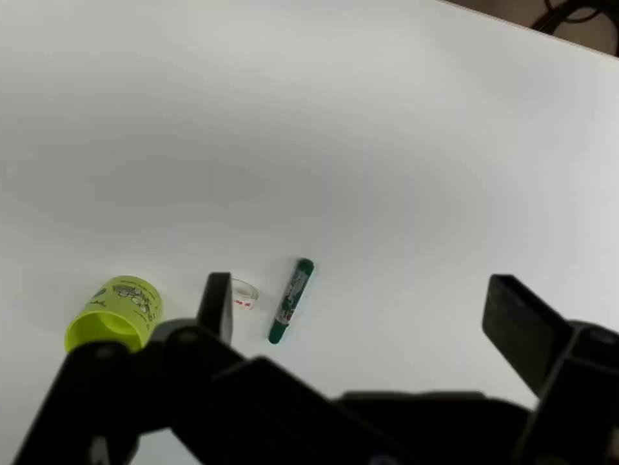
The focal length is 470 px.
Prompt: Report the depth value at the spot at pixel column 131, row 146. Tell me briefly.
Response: Depth: 51.9 centimetres.

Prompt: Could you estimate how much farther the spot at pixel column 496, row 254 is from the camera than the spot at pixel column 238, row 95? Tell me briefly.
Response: Around 8.6 centimetres deeper.

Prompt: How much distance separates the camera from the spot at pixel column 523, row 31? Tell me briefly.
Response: Approximately 51.5 centimetres.

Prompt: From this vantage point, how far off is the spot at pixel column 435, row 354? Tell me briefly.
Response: Around 63.7 centimetres.

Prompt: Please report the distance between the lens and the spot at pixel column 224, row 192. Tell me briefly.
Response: Roughly 54.4 centimetres from the viewpoint.

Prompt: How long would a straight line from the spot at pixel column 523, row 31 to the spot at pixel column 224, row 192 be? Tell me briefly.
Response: It comes to 36.1 centimetres.

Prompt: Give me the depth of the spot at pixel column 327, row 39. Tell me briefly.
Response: It's about 50.1 centimetres away.

